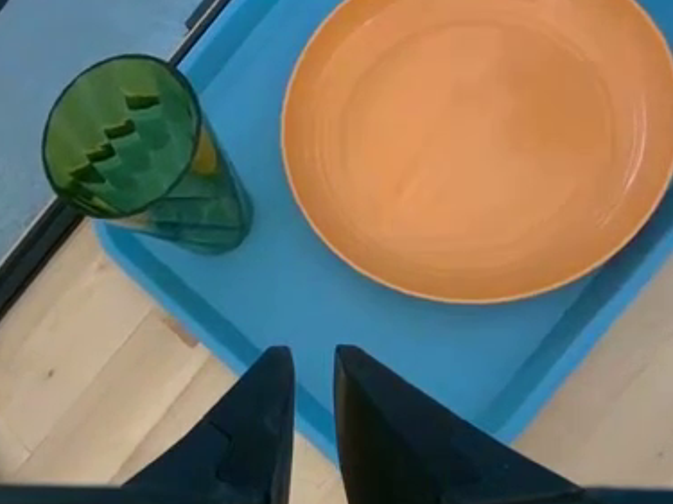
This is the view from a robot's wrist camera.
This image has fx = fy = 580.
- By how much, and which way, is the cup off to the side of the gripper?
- left by 85mm
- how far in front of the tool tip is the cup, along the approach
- 262mm
